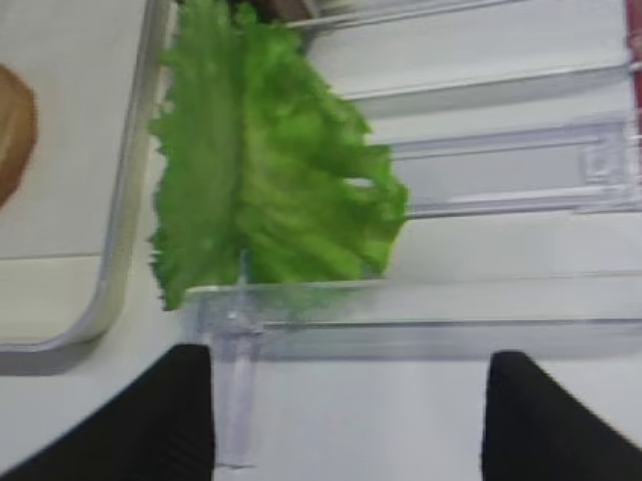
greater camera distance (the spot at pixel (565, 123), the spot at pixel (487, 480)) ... the spot at pixel (565, 123)
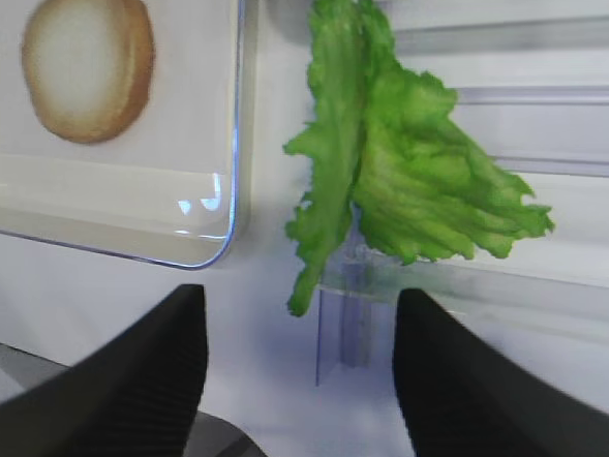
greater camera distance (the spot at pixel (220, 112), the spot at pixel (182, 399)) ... the spot at pixel (220, 112)
